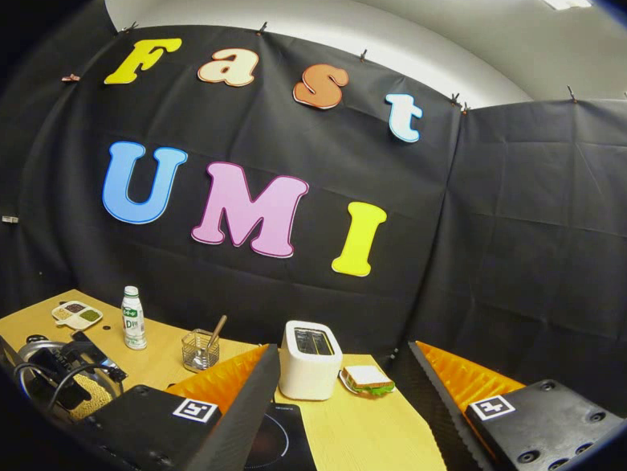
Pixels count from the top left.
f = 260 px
Operator: Need the closer of the toaster at pixel x=309, y=358 and the point at x=479, y=317 to the camera. Reply in plain English.
Robot: Of the toaster at pixel x=309, y=358 and the point at x=479, y=317, nearest the camera position is the toaster at pixel x=309, y=358.
Operator: From this vantage point, how far off is the point at x=140, y=250? In metres, please. Reply in plain English.
Robot: Measured from the camera, the point at x=140, y=250 is 0.817 meters away.
Operator: does the sandwich at pixel x=367, y=378 sit further than 0.2 meters away from the lens
Robot: Yes
Operator: Estimate how far from the lens the point at x=403, y=137 is. In metres, please. Reply in plain English.
Robot: From where the picture was taken, the point at x=403, y=137 is about 1.091 meters away.
Operator: distance from camera to the point at x=307, y=93? In metres, please. Reply in plain English.
Robot: In camera coordinates, the point at x=307, y=93 has a depth of 0.991 meters.
Operator: camera to the point at x=201, y=122 distance pls
In metres, please. Reply in plain English.
Robot: The estimated depth of the point at x=201, y=122 from the camera is 0.869 meters.
